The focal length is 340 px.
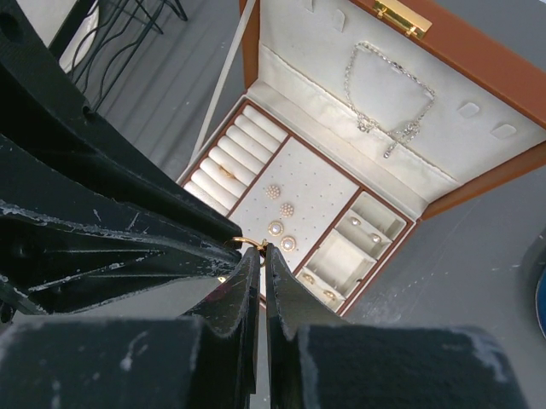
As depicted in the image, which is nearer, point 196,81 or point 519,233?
point 519,233

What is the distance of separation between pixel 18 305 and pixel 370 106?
10.27 inches

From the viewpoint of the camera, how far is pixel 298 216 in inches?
13.50

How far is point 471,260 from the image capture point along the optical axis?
37.8 cm

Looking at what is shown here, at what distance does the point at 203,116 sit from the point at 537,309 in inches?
17.10

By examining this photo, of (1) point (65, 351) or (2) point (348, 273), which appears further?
(2) point (348, 273)

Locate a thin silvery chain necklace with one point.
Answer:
(389,95)

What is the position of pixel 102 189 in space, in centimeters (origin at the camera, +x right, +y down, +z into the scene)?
(-6.2, -0.6, 12.1)

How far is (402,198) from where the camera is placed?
33.1 centimetres

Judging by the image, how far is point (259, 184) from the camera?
349 mm

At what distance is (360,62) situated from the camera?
0.798 ft

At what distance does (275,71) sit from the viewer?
1.059ft

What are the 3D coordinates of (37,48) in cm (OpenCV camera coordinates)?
(-7.2, -4.9, 10.1)

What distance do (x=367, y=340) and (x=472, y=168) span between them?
26.6cm

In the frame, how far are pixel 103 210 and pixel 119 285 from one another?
1.88 inches

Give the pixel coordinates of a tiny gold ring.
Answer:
[247,244]

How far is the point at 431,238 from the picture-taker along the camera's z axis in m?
0.384

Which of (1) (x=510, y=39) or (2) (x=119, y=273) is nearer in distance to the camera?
(2) (x=119, y=273)

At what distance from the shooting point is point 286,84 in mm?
329
